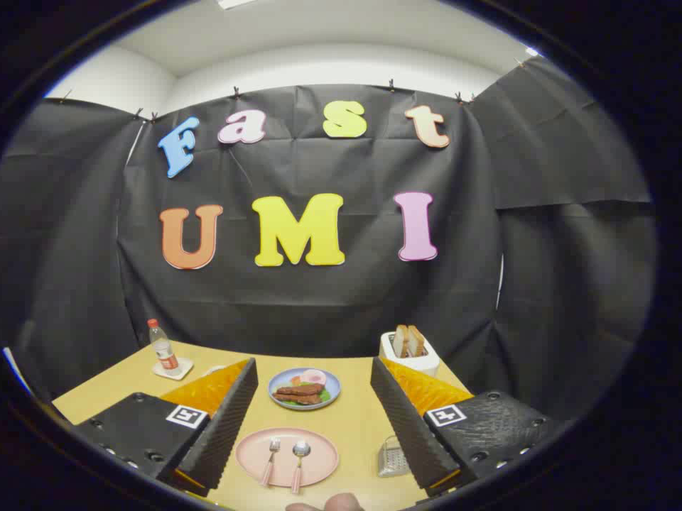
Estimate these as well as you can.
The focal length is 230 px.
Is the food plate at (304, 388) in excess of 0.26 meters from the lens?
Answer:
yep
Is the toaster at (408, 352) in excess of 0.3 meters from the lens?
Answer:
yep
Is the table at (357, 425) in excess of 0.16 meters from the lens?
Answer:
yep
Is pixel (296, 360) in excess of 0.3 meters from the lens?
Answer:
yep
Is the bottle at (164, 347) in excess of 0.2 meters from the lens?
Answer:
yep
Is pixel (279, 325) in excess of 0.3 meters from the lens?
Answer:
yep
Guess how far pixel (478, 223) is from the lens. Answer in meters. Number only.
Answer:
0.83
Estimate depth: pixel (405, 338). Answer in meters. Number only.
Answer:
0.54
